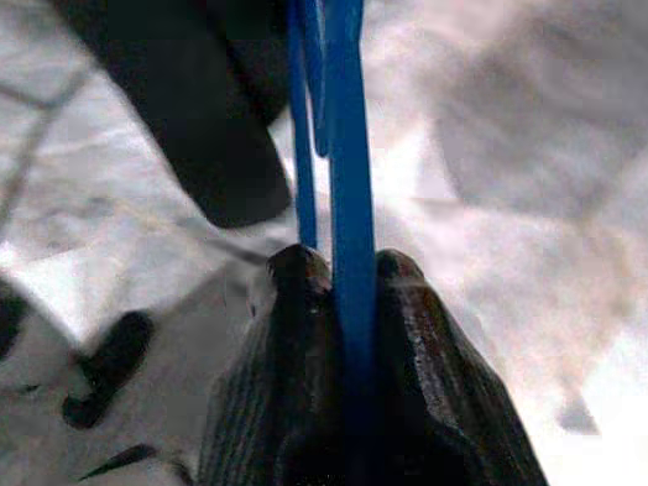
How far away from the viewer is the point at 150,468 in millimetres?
352

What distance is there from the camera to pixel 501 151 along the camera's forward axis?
0.818 metres

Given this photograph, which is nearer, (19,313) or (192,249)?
(19,313)

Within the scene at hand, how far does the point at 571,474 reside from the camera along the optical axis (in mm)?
667

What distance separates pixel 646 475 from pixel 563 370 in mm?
159

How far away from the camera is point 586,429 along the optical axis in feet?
2.233

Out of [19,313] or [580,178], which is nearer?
[19,313]

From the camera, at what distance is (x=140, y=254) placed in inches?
31.19

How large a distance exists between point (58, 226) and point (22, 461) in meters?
0.365

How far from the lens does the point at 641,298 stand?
729 mm

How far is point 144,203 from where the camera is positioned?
2.686 ft

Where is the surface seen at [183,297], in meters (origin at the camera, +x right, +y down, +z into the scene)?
(-0.217, 0.084, 0.764)

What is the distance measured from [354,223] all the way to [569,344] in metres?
0.739

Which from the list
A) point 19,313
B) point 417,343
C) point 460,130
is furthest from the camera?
point 460,130

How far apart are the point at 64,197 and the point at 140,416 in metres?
0.392

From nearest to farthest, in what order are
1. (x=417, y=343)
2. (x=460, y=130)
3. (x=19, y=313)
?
(x=417, y=343) → (x=19, y=313) → (x=460, y=130)

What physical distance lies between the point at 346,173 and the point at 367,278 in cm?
1.6

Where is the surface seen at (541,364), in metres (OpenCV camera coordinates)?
(0.304, 0.170, 0.707)

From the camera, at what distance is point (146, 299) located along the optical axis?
2.521ft

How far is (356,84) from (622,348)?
773 mm

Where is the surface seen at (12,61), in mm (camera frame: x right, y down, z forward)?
(-586, -342, 925)

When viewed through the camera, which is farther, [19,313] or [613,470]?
[613,470]

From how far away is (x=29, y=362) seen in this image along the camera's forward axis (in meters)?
0.482
